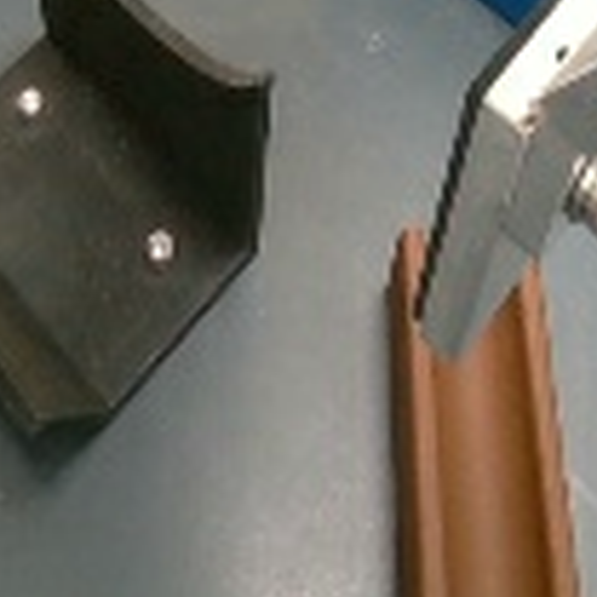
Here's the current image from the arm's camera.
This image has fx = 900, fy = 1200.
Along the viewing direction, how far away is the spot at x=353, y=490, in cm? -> 30.9
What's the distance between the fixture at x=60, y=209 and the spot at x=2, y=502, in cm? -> 8.8
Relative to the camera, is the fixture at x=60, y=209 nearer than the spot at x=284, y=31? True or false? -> True
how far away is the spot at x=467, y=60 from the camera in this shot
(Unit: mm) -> 397
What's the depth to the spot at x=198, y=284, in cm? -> 32.8
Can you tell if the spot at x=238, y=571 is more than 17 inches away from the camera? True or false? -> False
